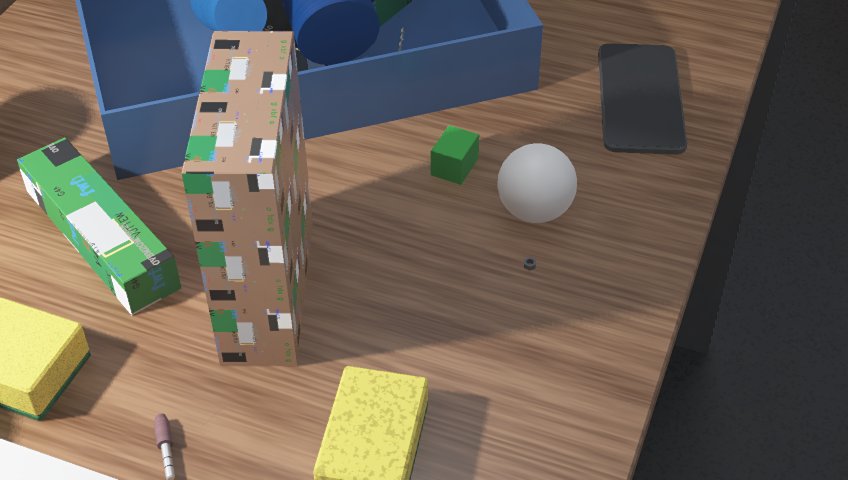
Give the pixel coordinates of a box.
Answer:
(251, 196)

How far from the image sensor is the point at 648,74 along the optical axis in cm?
117.7

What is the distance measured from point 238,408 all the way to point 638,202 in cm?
39.0

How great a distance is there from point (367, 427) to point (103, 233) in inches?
11.26

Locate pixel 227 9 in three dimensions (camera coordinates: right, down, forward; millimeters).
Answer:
(-171, -200, 1070)

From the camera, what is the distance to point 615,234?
1.040 meters

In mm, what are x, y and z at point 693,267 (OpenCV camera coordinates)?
(222, 23, 1013)

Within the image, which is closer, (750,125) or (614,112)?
(614,112)

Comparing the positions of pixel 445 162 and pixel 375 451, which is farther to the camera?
pixel 445 162

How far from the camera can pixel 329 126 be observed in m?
1.125

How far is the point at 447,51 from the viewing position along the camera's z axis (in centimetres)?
110.7

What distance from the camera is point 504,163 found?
1027mm

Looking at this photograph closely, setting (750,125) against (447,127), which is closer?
(447,127)

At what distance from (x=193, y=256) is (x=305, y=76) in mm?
187

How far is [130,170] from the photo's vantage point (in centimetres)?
108.7

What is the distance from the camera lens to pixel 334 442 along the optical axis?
855 millimetres

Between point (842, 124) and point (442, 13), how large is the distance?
143.2 centimetres

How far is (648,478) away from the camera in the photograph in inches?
73.58
